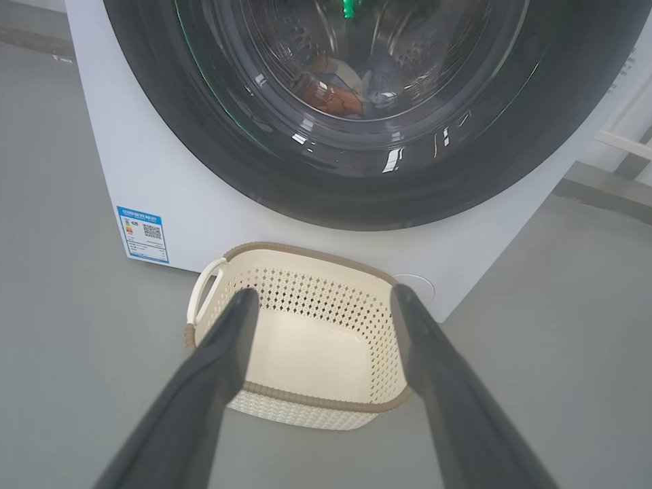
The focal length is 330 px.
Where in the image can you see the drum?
(421,47)

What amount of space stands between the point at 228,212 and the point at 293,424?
297 mm

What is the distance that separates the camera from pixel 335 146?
39.1 cm

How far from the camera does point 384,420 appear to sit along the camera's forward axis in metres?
0.476

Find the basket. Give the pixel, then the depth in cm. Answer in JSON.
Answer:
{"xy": [320, 401], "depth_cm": 34.4}

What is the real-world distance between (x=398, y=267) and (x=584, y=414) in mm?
410

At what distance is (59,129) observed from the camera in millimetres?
771

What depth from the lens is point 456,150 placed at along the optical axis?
345 mm

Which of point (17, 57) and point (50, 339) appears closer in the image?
point (50, 339)

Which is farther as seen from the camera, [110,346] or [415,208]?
[110,346]

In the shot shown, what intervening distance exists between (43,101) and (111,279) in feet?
2.043

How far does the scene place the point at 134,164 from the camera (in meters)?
0.421

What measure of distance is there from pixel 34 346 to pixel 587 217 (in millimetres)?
1412

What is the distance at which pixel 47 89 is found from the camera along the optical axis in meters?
0.849

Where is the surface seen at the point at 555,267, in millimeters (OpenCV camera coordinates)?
(579, 60, 813)

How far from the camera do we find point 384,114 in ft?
1.381

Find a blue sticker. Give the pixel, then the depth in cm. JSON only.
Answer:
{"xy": [143, 235], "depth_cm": 51.8}

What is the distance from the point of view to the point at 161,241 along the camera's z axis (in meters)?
0.523

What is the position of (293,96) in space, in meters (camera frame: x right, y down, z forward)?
(-0.039, -0.182, 0.406)

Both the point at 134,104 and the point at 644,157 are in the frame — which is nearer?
the point at 134,104

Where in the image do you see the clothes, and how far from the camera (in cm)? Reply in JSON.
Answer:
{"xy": [339, 95], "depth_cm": 45.2}
